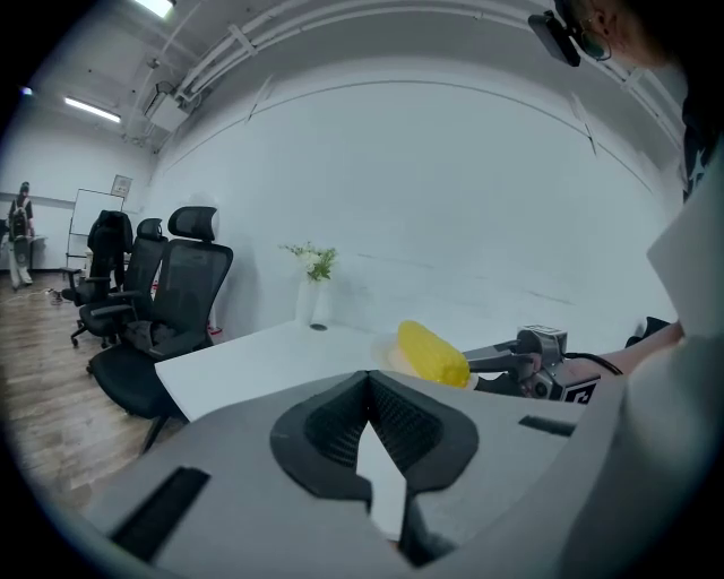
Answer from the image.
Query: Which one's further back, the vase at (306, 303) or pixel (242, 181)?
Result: pixel (242, 181)
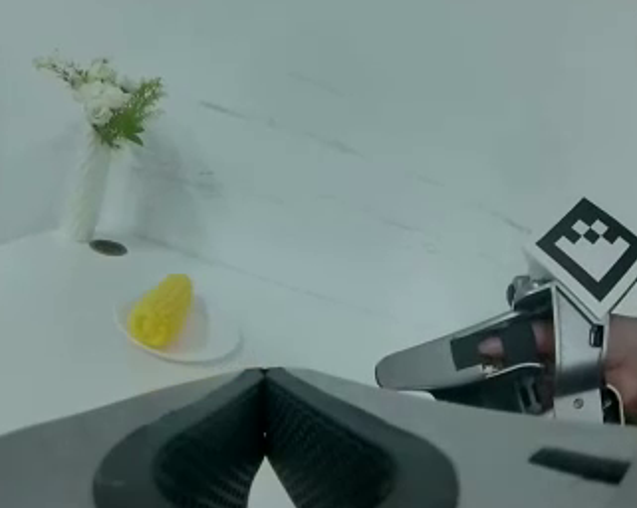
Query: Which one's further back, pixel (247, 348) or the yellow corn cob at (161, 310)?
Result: pixel (247, 348)
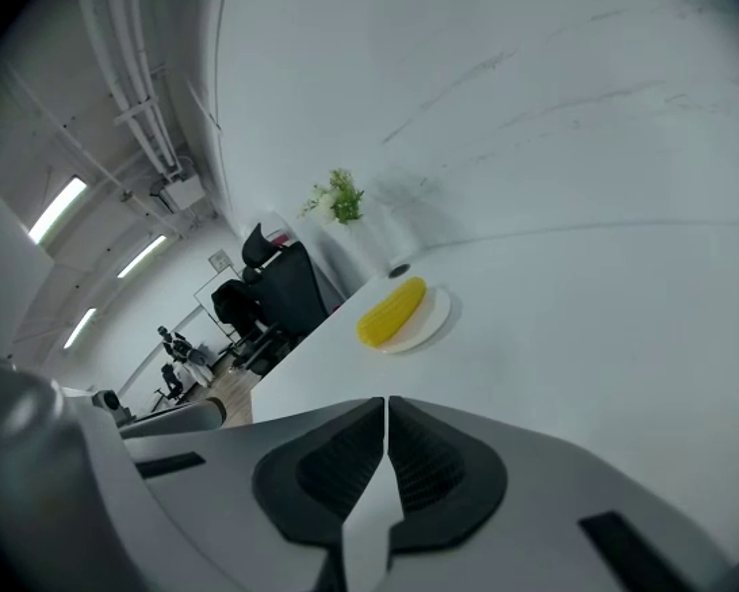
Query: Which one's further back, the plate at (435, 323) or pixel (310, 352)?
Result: pixel (310, 352)
